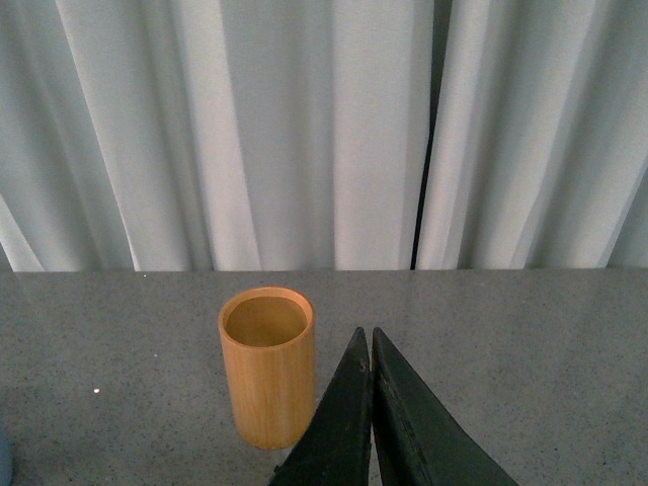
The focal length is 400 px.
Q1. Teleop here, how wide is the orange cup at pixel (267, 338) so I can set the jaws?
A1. The orange cup at pixel (267, 338) has a width of 7.5 cm.

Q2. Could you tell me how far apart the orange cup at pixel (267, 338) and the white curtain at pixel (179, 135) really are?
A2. Between the orange cup at pixel (267, 338) and the white curtain at pixel (179, 135), the distance is 33.4 cm.

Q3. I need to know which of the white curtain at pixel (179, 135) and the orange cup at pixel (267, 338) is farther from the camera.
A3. Of the white curtain at pixel (179, 135) and the orange cup at pixel (267, 338), the one farther from the camera is the white curtain.

